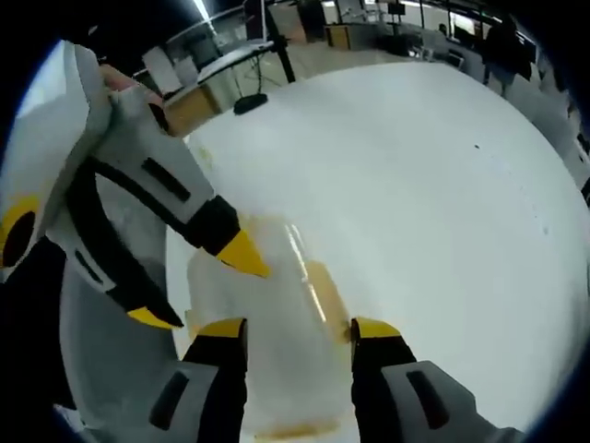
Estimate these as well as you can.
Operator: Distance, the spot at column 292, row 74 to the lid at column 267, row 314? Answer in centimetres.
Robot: 87.4 cm
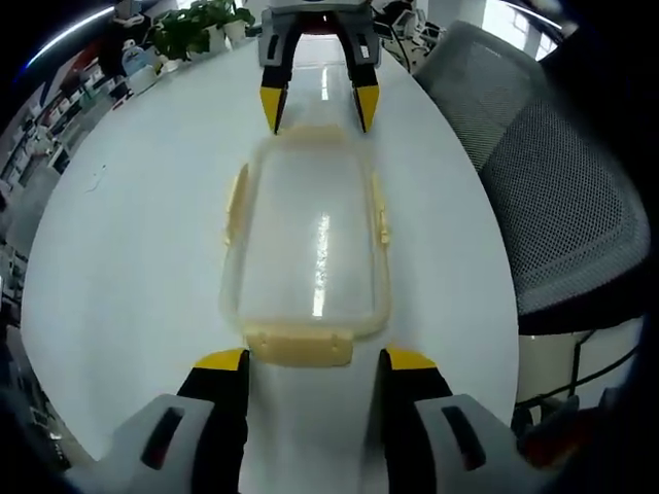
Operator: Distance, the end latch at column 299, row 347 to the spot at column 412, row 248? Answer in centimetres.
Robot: 10.4 cm
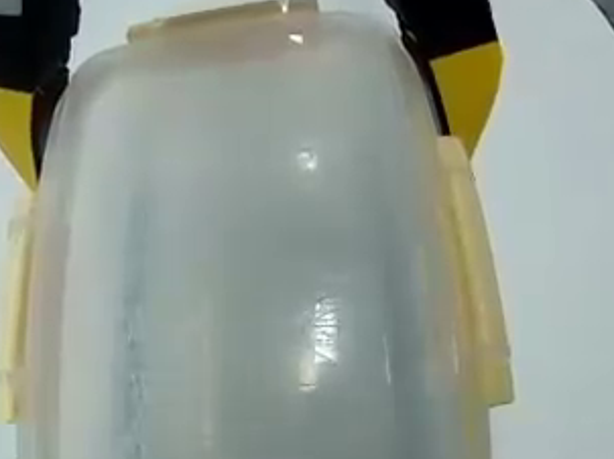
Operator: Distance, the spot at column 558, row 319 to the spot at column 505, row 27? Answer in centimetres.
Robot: 17.4 cm
